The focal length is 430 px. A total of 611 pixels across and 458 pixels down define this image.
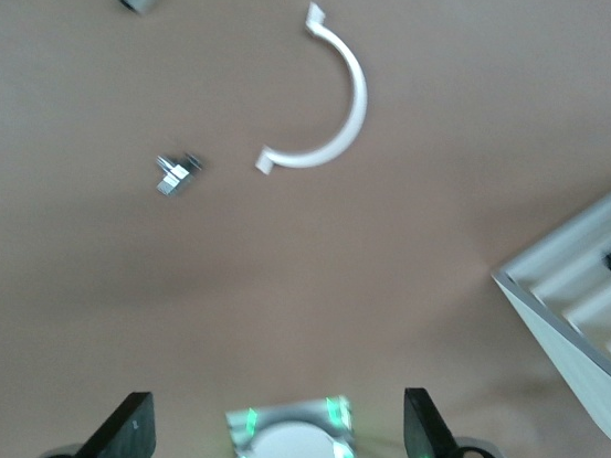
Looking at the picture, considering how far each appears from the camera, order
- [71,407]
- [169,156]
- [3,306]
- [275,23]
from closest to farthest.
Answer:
[275,23] < [169,156] < [3,306] < [71,407]

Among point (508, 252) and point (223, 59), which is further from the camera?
point (508, 252)

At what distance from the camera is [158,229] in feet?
1.851

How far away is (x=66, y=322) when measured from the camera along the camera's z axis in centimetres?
59.9

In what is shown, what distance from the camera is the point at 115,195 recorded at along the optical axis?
547mm

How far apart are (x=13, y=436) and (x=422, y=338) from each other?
649mm

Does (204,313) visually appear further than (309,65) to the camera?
Yes

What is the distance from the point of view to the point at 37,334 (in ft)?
1.975

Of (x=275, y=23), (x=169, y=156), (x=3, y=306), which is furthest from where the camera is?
(x=3, y=306)

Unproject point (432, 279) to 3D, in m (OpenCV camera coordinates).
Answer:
(0.182, 0.073, 0.609)

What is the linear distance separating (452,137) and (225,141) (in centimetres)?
28.6

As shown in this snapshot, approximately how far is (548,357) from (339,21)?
58.4 cm

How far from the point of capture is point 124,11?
48.1 cm

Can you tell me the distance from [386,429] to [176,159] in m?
0.534

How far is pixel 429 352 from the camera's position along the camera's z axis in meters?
0.649

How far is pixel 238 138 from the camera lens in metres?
0.533

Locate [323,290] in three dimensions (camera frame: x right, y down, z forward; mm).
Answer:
(25, 88, 606)

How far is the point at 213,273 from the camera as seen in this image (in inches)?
23.15

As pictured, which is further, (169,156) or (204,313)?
(204,313)

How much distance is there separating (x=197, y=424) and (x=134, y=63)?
531mm

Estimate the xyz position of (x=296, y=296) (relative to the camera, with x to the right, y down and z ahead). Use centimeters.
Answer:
(-1.2, 9.6, 60.6)

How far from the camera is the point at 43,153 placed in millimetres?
525

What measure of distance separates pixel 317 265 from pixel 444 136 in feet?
0.779
